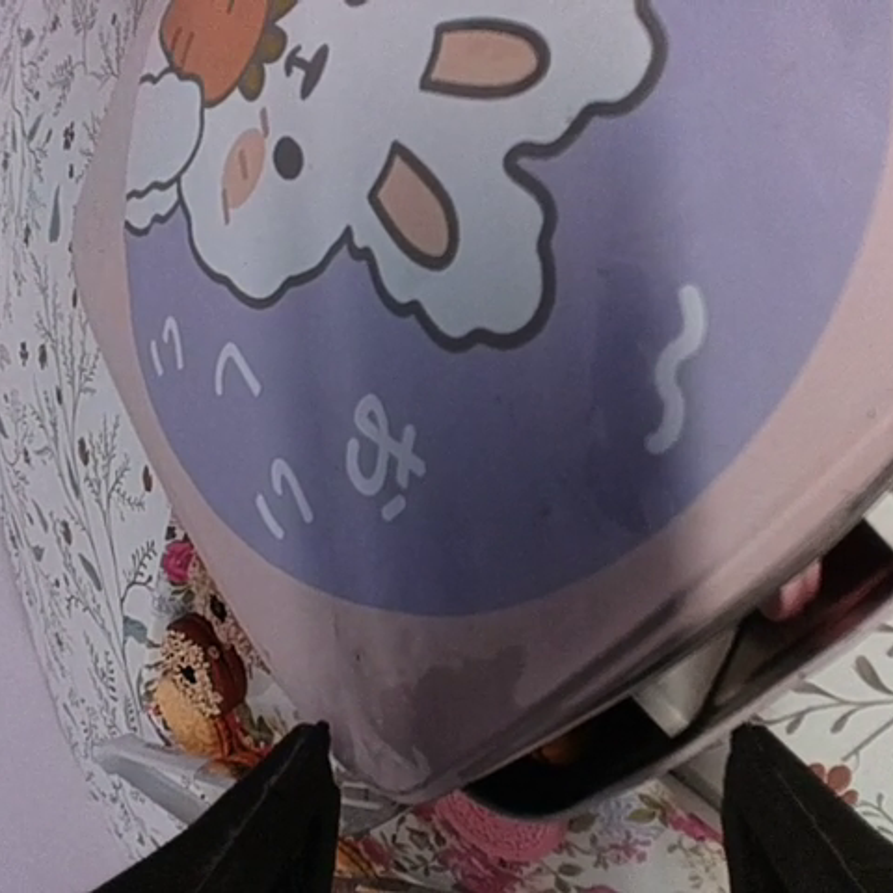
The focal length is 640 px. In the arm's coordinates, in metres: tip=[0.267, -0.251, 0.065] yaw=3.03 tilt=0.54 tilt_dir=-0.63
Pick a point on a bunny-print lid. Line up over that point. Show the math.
Bunny-print lid: pixel (501, 320)
Where the gripper would land: (536, 750)
Gap right in the picture ≈ -0.001 m
Gap up in the picture ≈ 0.068 m
Picture right, in the arm's axes = (cos(yaw), sin(yaw)) = (cos(3.03), sin(3.03)) = (-0.994, 0.111)
Picture up, in the arm's axes = (-sin(yaw), cos(yaw)) = (-0.111, -0.994)
Move = gap right × picture right + gap up × picture up = -0.001 × (-0.994, 0.111) + 0.068 × (-0.111, -0.994) = (-0.007, -0.068) m
Target = tip + move = (0.267, -0.251) + (-0.007, -0.068) = (0.260, -0.319) m
Length of the move = √((-0.007)² + (-0.068)²) = 0.068 m
Lined up to begin with (within 0.02 m)? 0.068 ≥ 0.02, so no
